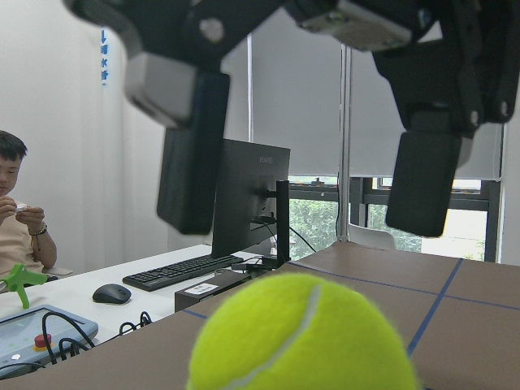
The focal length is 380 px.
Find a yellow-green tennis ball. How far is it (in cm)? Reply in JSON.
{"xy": [293, 331], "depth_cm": 8.5}
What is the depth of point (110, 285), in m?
1.058
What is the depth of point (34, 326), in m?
0.820
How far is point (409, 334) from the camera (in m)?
0.639
